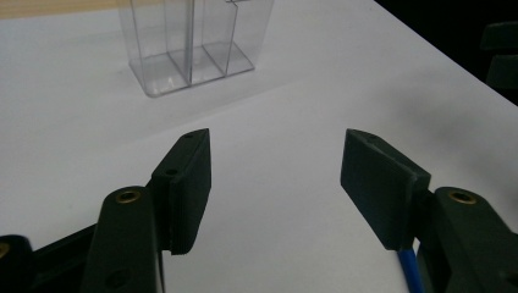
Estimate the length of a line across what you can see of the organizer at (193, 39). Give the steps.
Actual size ≈ 13.1 cm
Opposite edges: (126, 48), (259, 48)
Apparent size = 259 - 126 = 133 px
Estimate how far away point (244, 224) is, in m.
0.21
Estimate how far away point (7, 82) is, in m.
0.23
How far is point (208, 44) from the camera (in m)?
0.24
